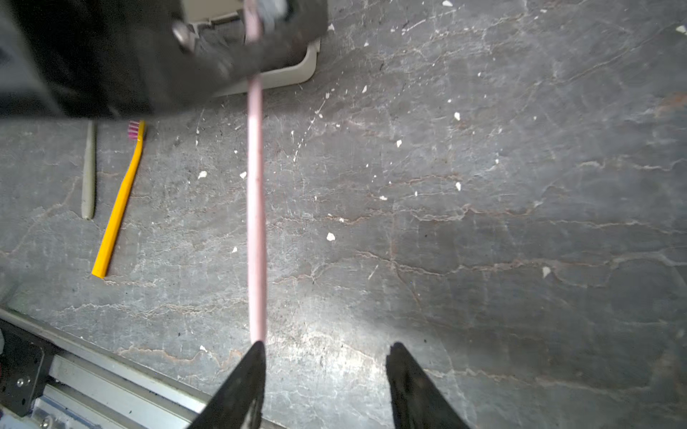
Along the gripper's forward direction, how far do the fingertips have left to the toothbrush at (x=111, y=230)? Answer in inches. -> 6.9 inches
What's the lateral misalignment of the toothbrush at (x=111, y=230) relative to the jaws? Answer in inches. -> left by 10.0 inches
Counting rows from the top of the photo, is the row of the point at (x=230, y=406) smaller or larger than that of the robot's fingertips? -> larger
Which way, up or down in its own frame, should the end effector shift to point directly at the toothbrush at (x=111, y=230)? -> down
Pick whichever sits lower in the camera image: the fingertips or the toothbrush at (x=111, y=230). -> the fingertips
